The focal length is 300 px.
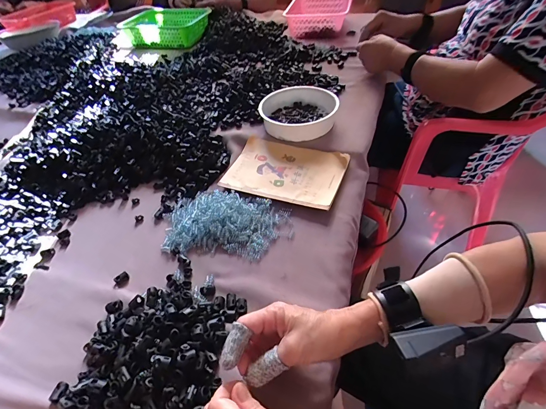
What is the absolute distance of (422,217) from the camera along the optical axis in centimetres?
160.7

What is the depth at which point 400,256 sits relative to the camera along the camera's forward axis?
1079 millimetres

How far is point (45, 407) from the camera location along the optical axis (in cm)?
33.7

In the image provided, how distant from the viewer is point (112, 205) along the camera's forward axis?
0.56 metres

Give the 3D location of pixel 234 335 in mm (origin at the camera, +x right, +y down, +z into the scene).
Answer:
(-39, 132, 303)

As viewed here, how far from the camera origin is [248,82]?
74.3cm

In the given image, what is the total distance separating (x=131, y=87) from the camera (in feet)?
2.42

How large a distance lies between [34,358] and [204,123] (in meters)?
0.50

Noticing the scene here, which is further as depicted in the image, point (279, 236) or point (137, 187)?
point (137, 187)

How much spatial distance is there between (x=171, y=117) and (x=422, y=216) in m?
1.40

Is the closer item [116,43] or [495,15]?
[495,15]

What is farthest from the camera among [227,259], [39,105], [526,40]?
[39,105]

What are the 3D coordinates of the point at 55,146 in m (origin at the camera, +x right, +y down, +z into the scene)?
(-0.430, -0.116, 0.599)

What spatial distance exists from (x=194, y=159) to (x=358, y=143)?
1.064 feet

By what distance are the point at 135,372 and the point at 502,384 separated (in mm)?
412

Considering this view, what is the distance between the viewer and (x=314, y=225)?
19.26 inches

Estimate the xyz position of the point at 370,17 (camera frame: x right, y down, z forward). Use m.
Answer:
(0.483, -0.923, 1.493)

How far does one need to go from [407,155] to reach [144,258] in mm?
694

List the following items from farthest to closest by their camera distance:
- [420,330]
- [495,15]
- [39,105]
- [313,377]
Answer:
1. [39,105]
2. [495,15]
3. [313,377]
4. [420,330]

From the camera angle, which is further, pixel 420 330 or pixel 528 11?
pixel 528 11

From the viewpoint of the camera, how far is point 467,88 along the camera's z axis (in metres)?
0.65

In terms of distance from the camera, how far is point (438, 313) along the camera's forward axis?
30.8cm

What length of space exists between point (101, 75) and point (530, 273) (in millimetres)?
920
